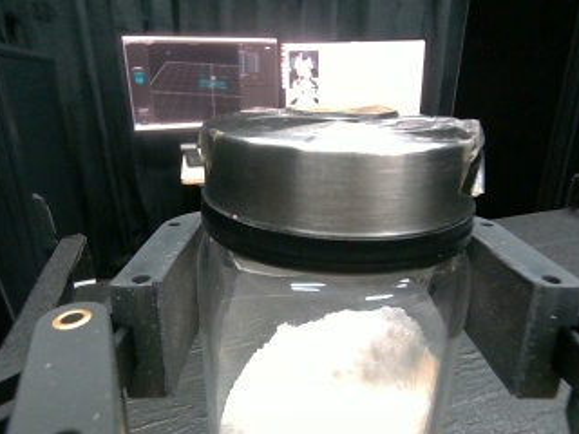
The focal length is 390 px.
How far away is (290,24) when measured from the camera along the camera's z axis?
2012mm

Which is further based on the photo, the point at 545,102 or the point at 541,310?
the point at 545,102

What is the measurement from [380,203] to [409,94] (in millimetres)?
2043

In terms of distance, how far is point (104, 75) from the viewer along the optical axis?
1872 millimetres

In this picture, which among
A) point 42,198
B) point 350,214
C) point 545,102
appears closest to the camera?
point 350,214

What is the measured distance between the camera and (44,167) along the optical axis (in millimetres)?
1536

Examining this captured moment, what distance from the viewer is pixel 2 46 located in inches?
50.08

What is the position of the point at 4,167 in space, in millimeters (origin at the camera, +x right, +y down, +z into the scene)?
(-939, -164, 1276)

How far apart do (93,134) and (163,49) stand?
1.929ft

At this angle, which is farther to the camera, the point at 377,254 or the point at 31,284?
the point at 31,284

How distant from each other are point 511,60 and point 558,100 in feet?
1.02

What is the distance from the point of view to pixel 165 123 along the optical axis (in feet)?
5.85

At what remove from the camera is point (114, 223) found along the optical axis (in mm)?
2084

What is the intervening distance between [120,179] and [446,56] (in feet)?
6.24

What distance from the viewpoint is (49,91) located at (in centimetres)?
167.4

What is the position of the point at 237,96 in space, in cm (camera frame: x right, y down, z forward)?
(-24.6, -57.3, 187.0)

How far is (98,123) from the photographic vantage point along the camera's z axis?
1.93 metres

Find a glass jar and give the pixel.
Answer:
[337, 181]
